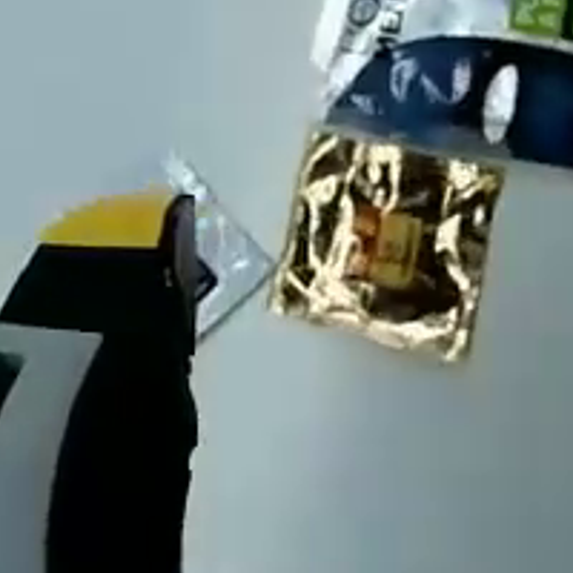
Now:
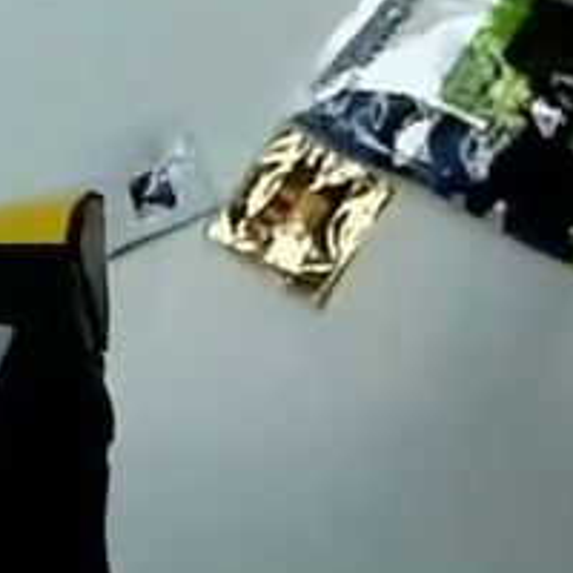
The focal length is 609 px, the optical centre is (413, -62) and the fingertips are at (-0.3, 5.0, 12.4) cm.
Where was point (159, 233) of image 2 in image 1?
[214, 325]
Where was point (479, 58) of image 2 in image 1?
out of view
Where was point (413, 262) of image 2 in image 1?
[560, 262]
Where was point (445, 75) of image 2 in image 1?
out of view
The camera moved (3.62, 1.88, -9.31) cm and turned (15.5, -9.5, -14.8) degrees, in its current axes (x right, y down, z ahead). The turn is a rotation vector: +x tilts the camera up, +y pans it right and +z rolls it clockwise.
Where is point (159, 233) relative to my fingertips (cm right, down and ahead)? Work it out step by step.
Match in image 1: (214, 325)
Lens distortion: significant, but it mostly cancels in the depth
With the camera's turn undone = (214, 325) rotated by (-15.5, 9.5, 14.8) degrees = (159, 505)
Disparity in y = 505 - 233 = 272 px
Pixels from centre = 505 - (-62) = 567 px
Depth = (focal length * move down - pixels from centre * move ahead) / disparity = (609 * 1.88 - 567 * (-9.31)) / 272 = (1144.92 - (-5278.77)) / 272 = 6423.69 / 272 = 23.6 cm
Right of the camera: about -11.6 cm
Down from the camera: about 13.4 cm
From the fingertips = (right, down, depth) - fingertips = (-11.6, 13.4, 23.6) - (-0.3, 5.0, 12.4) = (-11.3, 8.4, 11.2) cm
Between the fingers? no
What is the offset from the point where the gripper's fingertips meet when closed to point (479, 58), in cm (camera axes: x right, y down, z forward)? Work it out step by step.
Match in image 1: out of view, so can't triangulate
Depth: about 27.5 cm
Right of the camera = (x - centre x) * depth / focal length = (479 - 413) * 27.5 / 609 = 3.0 cm
Down from the camera = (y - centre y) * depth / focal length = (58 - (-62)) * 27.5 / 609 = 5.4 cm
From the fingertips = (right, down, depth) - fingertips = (3.0, 5.4, 27.5) - (-0.3, 5.0, 12.4) = (3.3, 0.4, 15.1) cm
Between the fingers? no
